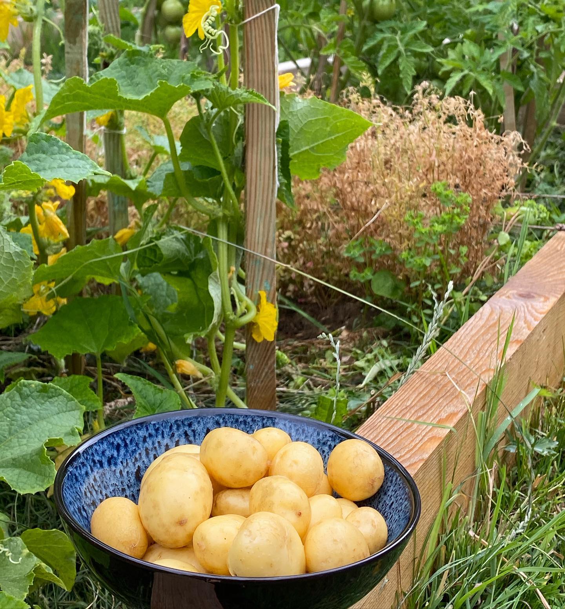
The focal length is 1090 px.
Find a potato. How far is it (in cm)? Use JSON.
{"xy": [175, 500], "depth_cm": 69.3}
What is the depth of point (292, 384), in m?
1.35
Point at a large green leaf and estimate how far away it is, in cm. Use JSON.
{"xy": [132, 86], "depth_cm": 103.3}
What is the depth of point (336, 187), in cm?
146.9
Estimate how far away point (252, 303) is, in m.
1.10
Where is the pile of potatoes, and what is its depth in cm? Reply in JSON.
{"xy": [251, 507], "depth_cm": 72.0}
